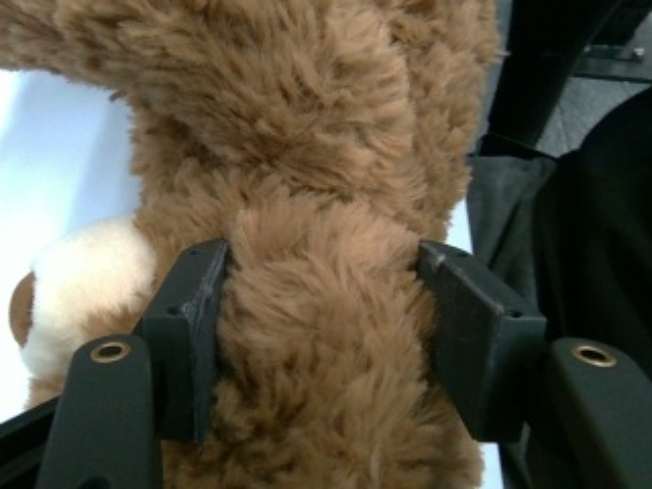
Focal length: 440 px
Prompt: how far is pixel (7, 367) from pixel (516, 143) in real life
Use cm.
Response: 47.3 cm

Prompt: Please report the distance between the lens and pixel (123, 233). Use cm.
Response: 11.4 cm

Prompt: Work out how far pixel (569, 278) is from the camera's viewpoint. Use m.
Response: 0.291 m

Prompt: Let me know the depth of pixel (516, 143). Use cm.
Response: 47.5 cm

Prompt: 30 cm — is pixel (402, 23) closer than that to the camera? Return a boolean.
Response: true

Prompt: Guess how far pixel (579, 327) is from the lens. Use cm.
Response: 27.4 cm

